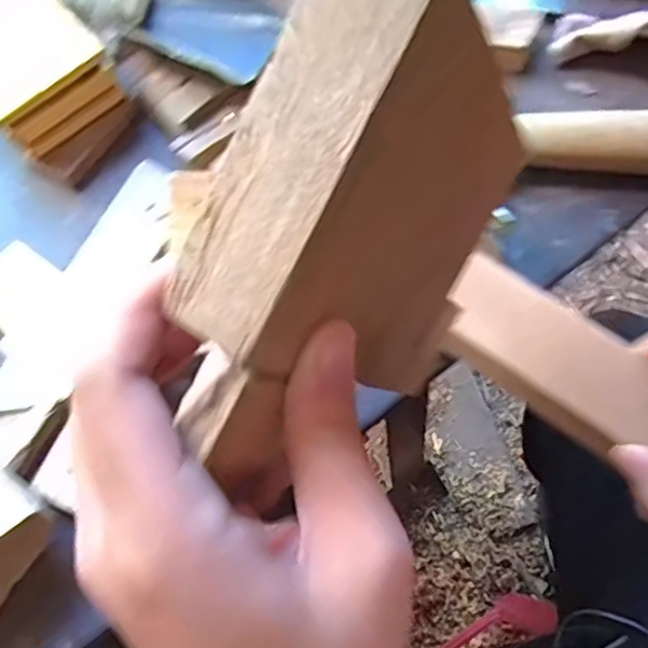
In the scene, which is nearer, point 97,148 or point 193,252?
point 193,252

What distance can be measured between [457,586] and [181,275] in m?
0.89

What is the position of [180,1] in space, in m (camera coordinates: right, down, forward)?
(-0.092, -0.202, 0.447)

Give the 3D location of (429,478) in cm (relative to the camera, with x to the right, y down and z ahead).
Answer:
(16.3, 24.3, 98.6)

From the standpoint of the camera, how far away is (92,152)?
42.3 centimetres

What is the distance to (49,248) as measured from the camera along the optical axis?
409 millimetres

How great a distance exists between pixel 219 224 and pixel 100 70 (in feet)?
1.01

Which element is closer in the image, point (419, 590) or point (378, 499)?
point (378, 499)

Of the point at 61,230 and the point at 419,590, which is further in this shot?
the point at 419,590

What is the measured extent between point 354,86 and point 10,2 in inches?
15.42

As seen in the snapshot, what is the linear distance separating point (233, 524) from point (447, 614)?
2.870ft

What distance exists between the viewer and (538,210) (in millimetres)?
374

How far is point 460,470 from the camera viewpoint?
99.0cm

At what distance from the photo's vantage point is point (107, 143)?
1.399ft

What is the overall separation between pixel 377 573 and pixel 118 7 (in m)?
0.41

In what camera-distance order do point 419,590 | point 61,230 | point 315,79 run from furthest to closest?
point 419,590, point 61,230, point 315,79

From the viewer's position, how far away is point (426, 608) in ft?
3.00

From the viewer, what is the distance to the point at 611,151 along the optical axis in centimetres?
37.2

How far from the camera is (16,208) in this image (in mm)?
420

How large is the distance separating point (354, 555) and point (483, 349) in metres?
0.16

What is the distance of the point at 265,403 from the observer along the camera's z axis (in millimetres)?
167

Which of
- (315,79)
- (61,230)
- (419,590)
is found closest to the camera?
(315,79)

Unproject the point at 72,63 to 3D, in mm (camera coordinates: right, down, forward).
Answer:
(-150, -152, 411)
